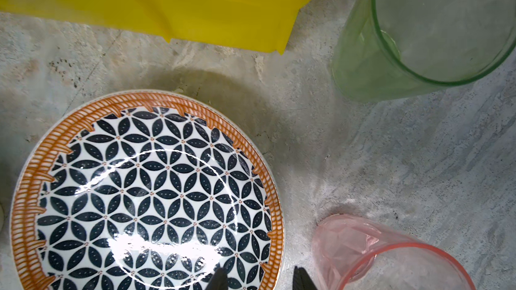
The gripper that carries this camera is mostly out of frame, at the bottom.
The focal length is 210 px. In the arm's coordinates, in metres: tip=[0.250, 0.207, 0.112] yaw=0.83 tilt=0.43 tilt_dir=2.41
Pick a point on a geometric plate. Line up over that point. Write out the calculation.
Geometric plate: pixel (148, 209)
Going straight down, the gripper lands at: (257, 221)
Gap right in the picture ≈ -0.099 m
Gap up in the picture ≈ 0.007 m
Picture right, in the arm's axes = (cos(yaw), sin(yaw)) = (cos(0.83), sin(0.83)) = (0.675, 0.738)
Picture up, in the arm's axes = (-sin(yaw), cos(yaw)) = (-0.738, 0.675)
Move = gap right × picture right + gap up × picture up = -0.099 × (0.675, 0.738) + 0.007 × (-0.738, 0.675) = (-0.072, -0.068) m
Goal = tip + move = (0.250, 0.207) + (-0.072, -0.068) = (0.178, 0.139) m
Length of the move = √((-0.072)² + (-0.068)²) = 0.099 m
Lined up already (within 0.02 m)? 0.099 ≥ 0.02, so no
